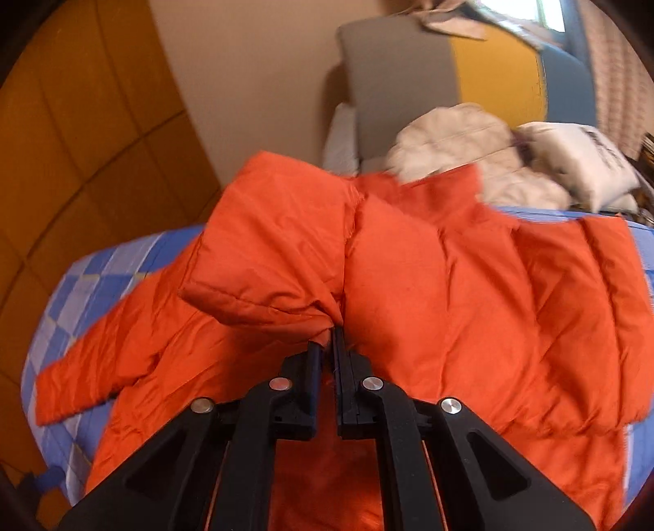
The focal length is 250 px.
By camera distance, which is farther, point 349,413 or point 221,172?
point 221,172

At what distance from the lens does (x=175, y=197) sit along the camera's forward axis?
104.8 centimetres

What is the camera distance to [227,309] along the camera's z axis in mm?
102

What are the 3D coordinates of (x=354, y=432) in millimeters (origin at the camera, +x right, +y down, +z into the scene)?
(8, 48, 66)

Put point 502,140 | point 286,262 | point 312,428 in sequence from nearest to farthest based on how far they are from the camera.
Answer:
point 312,428 < point 286,262 < point 502,140

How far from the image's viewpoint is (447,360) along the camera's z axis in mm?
124

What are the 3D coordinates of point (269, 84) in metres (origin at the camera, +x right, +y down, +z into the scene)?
(-0.264, -0.878, 0.888)

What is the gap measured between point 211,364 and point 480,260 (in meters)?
0.241

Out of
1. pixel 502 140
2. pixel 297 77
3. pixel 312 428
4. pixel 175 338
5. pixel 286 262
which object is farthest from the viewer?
pixel 297 77

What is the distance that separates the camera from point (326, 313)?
11.7 centimetres

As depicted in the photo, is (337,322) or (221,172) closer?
(337,322)

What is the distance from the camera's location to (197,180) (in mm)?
1173

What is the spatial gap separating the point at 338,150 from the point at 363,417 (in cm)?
53.1

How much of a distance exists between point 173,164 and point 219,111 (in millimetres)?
357

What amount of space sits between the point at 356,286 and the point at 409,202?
0.146m

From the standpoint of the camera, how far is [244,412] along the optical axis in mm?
61

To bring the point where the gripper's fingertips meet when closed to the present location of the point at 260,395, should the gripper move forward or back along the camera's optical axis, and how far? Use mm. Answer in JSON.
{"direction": "back", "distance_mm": 61}

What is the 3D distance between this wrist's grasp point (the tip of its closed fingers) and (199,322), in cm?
16.6

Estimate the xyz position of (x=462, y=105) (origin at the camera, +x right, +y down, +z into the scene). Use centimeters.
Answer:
(44.8, -56.5, 60.4)

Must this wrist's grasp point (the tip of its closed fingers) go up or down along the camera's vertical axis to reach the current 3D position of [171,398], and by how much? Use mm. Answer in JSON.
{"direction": "down", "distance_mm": 77}

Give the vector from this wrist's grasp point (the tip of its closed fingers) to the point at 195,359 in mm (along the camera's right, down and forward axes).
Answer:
(-125, 42, 76)

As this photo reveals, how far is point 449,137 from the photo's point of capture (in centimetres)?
54.6

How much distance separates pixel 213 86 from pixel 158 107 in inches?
11.56

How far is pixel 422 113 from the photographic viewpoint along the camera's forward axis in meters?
0.655

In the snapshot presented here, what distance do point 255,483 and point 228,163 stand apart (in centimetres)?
150.1

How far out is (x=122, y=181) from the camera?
738 mm

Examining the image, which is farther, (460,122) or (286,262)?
(460,122)
